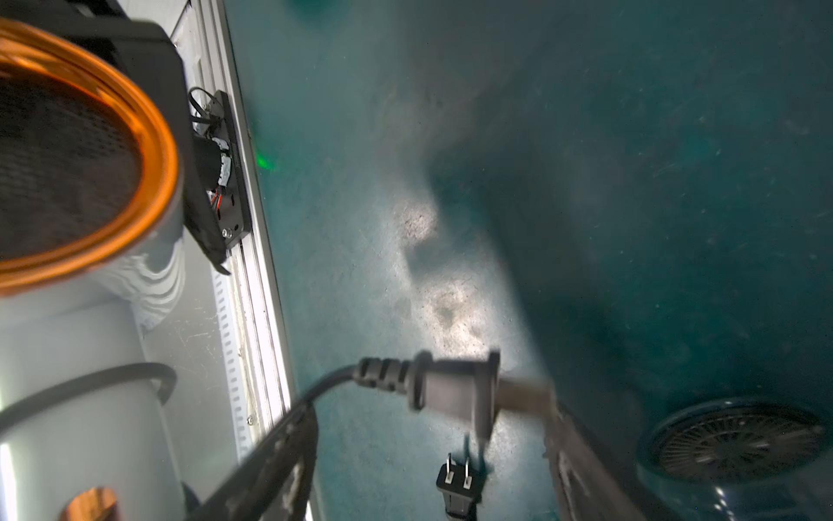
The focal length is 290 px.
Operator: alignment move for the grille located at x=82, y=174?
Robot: Jog 10 centimetres to the left and 7 centimetres up.
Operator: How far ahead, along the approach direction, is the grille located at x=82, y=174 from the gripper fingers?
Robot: Estimated 2 centimetres.
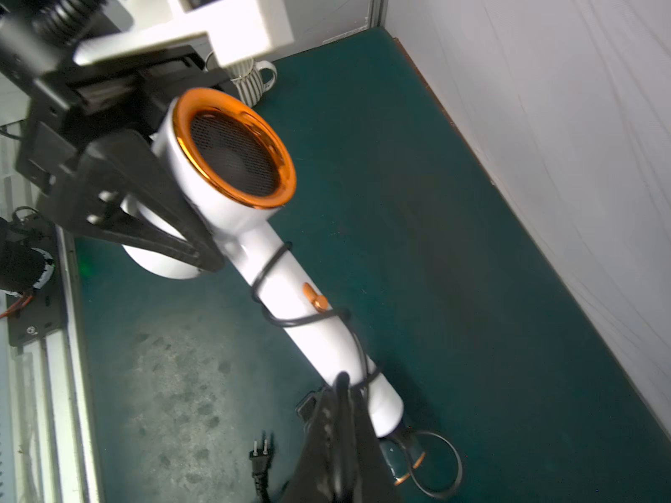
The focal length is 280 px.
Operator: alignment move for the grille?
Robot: Jog 6 centimetres to the left and 6 centimetres up.
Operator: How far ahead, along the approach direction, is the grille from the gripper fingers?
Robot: Estimated 10 centimetres.
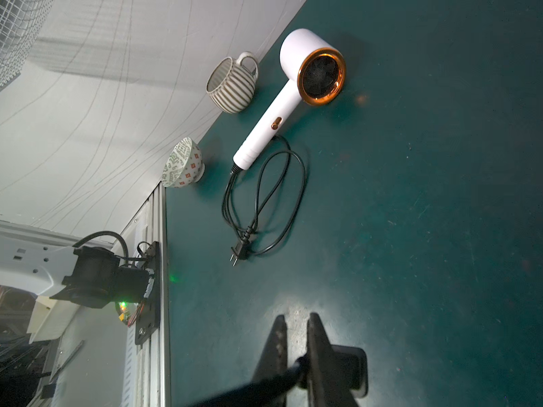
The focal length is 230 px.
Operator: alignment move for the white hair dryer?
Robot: Jog 2 centimetres to the right and 10 centimetres up.
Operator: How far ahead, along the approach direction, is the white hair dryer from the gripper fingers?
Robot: Estimated 32 centimetres.
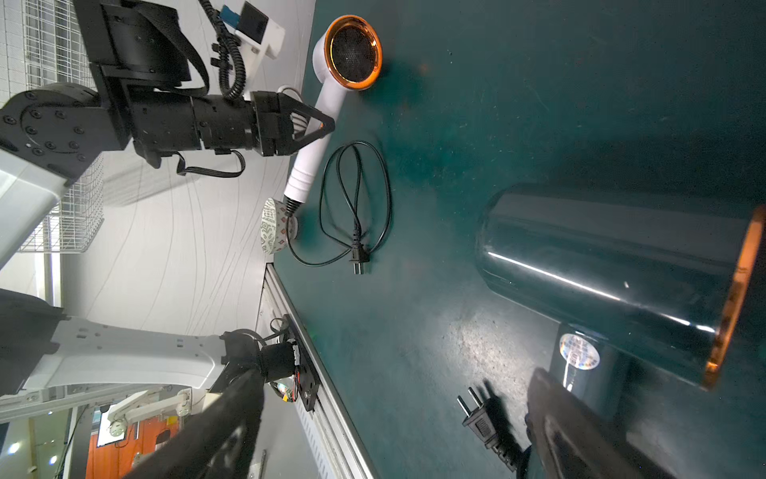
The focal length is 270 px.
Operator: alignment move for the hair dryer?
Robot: Jog 7 centimetres to the left and 12 centimetres up.
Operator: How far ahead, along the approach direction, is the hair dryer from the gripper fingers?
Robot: Estimated 39 centimetres.
